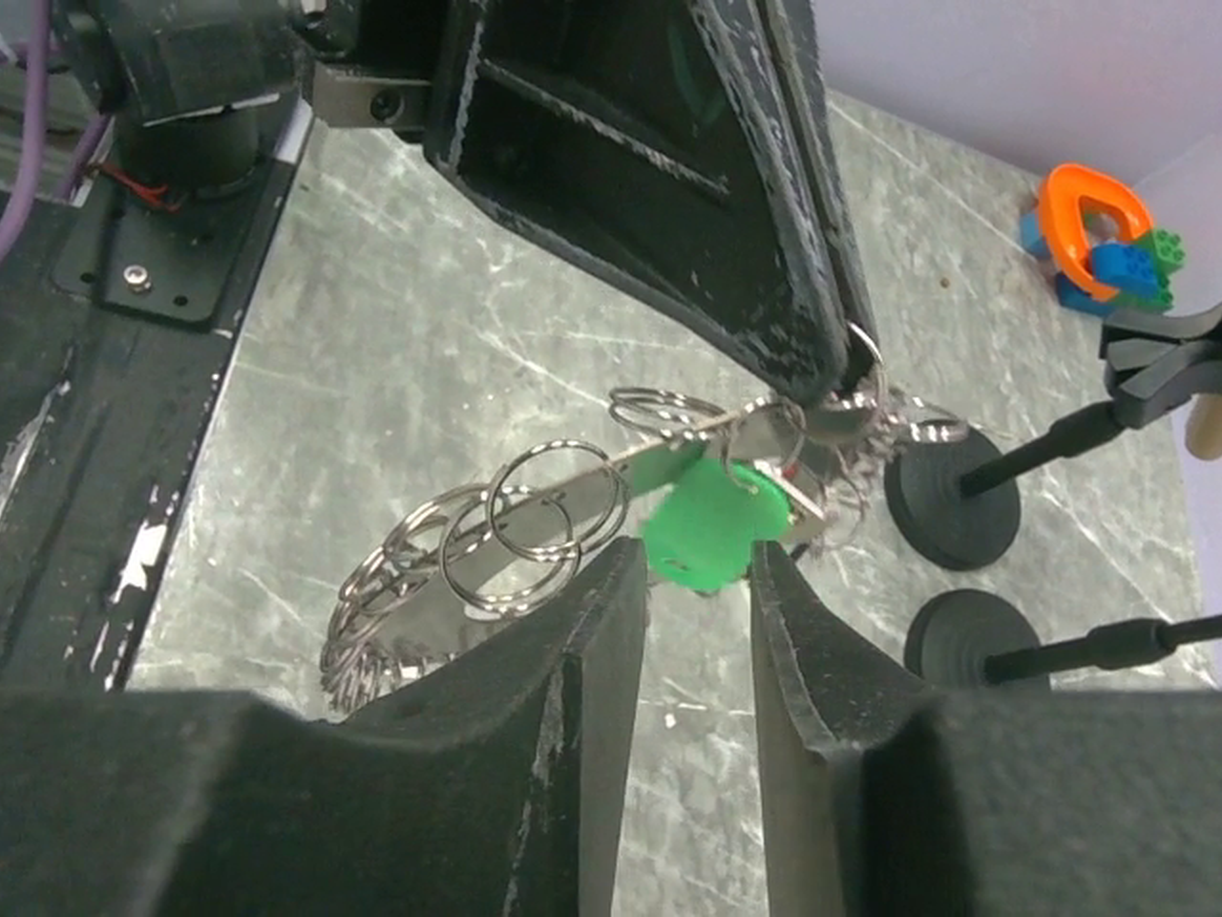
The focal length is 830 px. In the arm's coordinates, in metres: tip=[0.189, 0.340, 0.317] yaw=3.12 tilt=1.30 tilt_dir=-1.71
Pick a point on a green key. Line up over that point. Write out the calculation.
Green key: at (724, 511)
Going straight down, the gripper lands at: (678, 568)
Error right in the picture ≈ 0.005 m
Error up in the picture ≈ 0.008 m
Picture right, in the arm's axes = (cos(yaw), sin(yaw)) = (cos(3.12), sin(3.12)) = (-1.000, 0.022)
Picture up, in the arm's axes = (-sin(yaw), cos(yaw)) = (-0.022, -1.000)
Move = error right * picture right + error up * picture up = 0.005 * (-1.000, 0.022) + 0.008 * (-0.022, -1.000) = (-0.005, -0.008) m
Goal = tip + move = (0.189, 0.340) + (-0.005, -0.008) = (0.184, 0.332) m
Distance to move = sqrt((-0.005)^2 + (-0.008)^2) = 0.009 m
Lined up already (within 0.02 m)? 0.009 < 0.02, so yes
